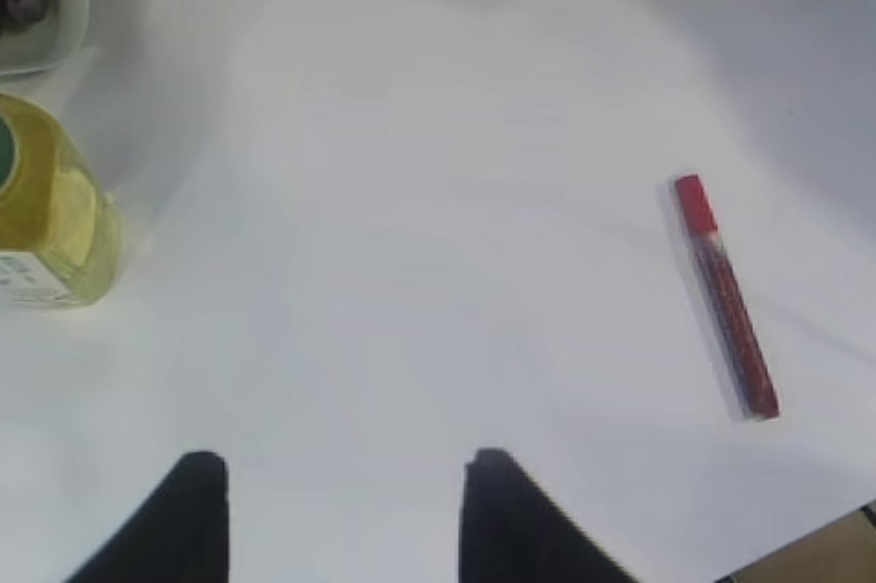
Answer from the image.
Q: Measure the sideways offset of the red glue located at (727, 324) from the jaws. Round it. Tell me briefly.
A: From here, 20 cm to the right.
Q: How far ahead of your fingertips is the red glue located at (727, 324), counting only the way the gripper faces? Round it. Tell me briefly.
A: It's 33 cm.
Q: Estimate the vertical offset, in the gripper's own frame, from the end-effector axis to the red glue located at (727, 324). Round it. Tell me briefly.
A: You'd move 12 cm down.
